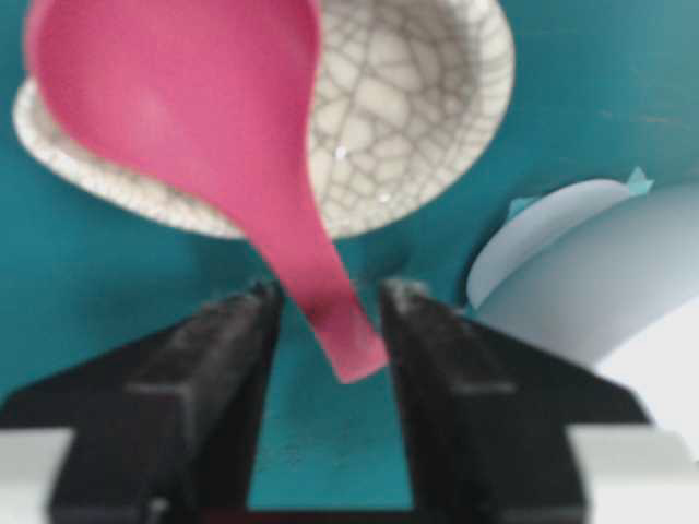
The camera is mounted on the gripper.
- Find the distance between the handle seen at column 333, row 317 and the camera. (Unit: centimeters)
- Seen from the camera, the handle seen at column 333, row 317 lies at a depth of 17.4 cm.
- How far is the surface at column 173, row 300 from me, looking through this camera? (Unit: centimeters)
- The camera is separated from the surface at column 173, row 300 by 19.5 cm.
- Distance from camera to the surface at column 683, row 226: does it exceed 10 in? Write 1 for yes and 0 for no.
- 0
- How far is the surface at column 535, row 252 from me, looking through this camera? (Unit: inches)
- In this image, the depth of the surface at column 535, row 252 is roughly 8.7 in.
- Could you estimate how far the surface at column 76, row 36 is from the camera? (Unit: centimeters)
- The surface at column 76, row 36 appears at a camera distance of 10.7 cm.
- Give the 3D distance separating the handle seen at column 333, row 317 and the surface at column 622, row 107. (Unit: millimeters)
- The distance from the handle seen at column 333, row 317 to the surface at column 622, row 107 is 110 mm.
